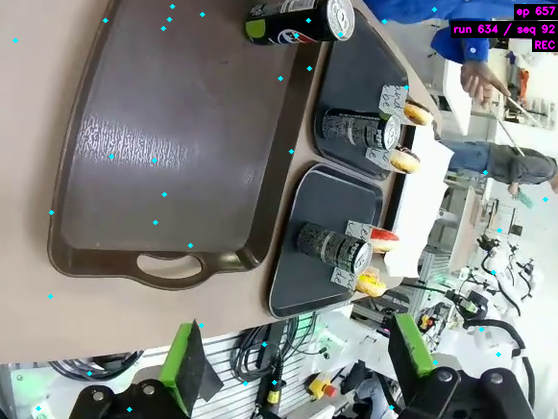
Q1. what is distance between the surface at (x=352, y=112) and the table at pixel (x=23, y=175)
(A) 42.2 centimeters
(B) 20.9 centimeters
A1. A

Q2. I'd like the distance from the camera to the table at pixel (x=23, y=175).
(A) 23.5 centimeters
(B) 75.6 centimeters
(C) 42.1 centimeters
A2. A

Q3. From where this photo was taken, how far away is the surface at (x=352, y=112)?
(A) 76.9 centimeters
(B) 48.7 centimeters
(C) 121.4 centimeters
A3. B

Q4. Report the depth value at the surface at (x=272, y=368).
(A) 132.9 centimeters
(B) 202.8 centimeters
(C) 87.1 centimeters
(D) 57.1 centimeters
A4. C

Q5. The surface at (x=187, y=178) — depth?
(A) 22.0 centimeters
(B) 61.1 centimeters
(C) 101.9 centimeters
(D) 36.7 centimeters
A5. D

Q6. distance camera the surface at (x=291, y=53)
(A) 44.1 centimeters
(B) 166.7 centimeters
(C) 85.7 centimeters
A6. A

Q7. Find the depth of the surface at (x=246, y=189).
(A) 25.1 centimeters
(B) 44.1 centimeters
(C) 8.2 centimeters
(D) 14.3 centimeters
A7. B

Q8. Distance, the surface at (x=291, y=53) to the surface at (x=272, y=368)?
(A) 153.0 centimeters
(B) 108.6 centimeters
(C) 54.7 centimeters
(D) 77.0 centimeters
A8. D

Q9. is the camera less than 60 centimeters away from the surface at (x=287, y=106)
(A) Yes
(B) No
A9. A

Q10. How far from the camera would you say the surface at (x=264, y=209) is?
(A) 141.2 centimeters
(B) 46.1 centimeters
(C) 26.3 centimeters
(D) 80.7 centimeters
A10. B

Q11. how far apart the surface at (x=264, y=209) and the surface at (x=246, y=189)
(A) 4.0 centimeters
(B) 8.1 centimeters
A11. A

